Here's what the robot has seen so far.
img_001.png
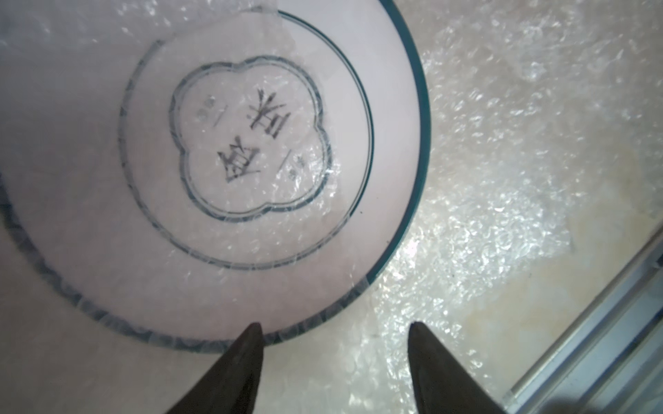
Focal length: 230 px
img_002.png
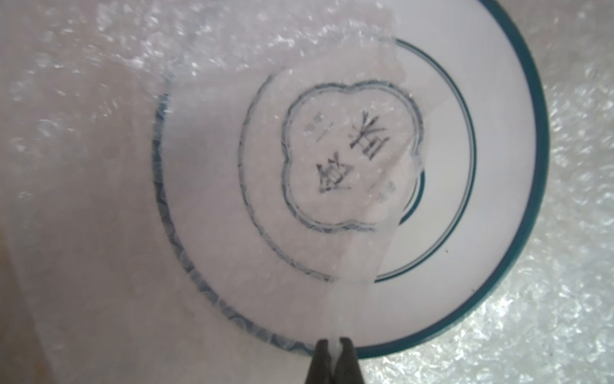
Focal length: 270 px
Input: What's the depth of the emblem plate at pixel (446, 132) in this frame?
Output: 12.7cm
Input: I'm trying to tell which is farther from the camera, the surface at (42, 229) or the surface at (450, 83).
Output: the surface at (42, 229)
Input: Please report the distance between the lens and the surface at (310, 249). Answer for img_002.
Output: 14.0cm
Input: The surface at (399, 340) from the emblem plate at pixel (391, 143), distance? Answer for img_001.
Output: 10.7cm
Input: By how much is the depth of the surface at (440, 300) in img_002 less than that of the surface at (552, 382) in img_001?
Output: 2.7cm
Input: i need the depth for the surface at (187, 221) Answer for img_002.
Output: 15.2cm
